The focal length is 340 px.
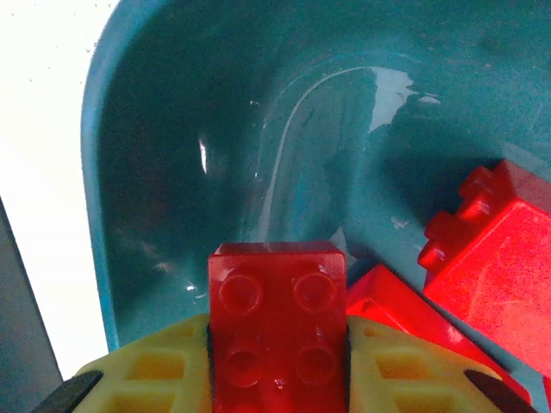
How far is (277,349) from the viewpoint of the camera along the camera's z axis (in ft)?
0.259

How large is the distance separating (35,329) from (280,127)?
1.055 ft

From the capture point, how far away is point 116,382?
61 mm

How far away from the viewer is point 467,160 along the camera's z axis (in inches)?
3.65

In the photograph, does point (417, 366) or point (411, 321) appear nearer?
point (417, 366)

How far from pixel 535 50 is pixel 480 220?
0.040 meters

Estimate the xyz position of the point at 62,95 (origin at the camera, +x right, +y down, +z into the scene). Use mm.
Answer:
(-108, -58, 169)

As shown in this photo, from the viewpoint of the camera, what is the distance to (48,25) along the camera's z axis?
0.504ft

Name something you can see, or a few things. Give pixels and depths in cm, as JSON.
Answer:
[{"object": "square red brick", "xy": [277, 300], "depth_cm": 7.9}]

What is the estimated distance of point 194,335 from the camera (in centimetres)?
7.9

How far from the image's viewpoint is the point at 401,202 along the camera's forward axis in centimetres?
10.6

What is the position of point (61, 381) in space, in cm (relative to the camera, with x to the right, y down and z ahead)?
(-3.9, 3.1, 6.0)

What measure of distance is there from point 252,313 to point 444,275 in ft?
0.153

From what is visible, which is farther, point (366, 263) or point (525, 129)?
point (366, 263)

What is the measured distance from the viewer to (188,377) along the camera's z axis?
6.4 centimetres

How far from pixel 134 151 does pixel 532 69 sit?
0.095 meters

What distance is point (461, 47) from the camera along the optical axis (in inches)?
3.12
